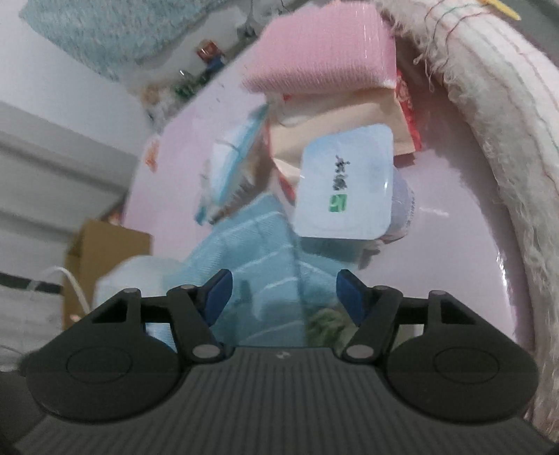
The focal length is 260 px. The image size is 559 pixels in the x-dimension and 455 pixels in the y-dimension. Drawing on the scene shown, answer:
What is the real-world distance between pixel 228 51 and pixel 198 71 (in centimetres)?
23.6

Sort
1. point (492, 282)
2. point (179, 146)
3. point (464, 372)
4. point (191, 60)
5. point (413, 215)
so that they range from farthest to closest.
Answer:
point (191, 60) → point (179, 146) → point (413, 215) → point (492, 282) → point (464, 372)

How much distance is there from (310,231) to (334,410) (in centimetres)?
10.3

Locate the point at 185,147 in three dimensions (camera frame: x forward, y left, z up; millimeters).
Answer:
(362, 154, 115)

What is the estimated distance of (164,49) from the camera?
1.17 meters

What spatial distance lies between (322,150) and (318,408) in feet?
0.43

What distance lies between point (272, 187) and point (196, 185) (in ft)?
0.42

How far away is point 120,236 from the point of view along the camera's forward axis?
0.34 metres

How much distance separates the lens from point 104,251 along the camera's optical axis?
315 millimetres

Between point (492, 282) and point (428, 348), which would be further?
point (492, 282)

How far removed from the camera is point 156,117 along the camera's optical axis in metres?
1.41

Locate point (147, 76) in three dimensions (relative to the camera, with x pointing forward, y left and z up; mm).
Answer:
(1320, 910, 956)

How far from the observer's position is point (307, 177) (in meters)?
0.15

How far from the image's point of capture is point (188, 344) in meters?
0.06

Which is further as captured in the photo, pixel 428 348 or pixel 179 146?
pixel 179 146

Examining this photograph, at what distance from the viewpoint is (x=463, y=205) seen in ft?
0.44

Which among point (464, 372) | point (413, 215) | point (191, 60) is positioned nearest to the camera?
point (464, 372)

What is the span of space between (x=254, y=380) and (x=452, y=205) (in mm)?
147

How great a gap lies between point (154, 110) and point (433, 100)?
173.3 cm

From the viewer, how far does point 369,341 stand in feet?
0.20

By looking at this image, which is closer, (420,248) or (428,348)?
(428,348)

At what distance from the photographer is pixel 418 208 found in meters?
0.15

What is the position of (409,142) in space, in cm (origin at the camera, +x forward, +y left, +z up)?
(14.5, -7.6, 5.1)
